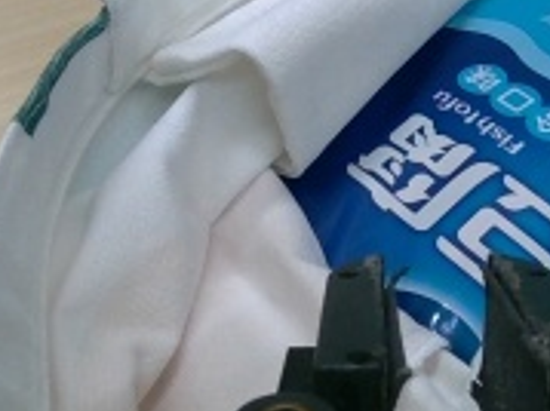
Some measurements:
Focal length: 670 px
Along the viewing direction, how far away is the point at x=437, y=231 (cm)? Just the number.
20.1
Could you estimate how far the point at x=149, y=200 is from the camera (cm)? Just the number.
18.4
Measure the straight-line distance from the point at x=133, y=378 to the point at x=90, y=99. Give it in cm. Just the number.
7.3
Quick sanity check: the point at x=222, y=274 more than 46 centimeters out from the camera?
no
